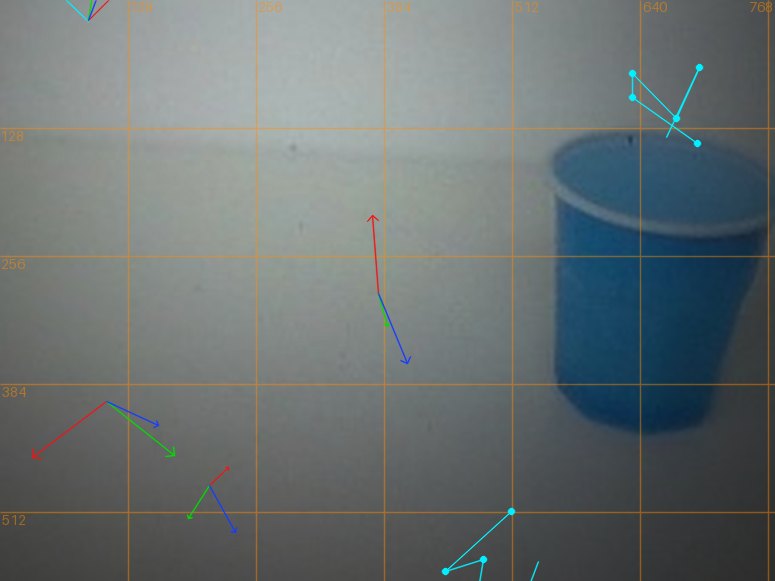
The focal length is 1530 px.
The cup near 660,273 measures 58 mm across.
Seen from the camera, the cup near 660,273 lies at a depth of 441 mm.
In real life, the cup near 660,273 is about 96 mm long.
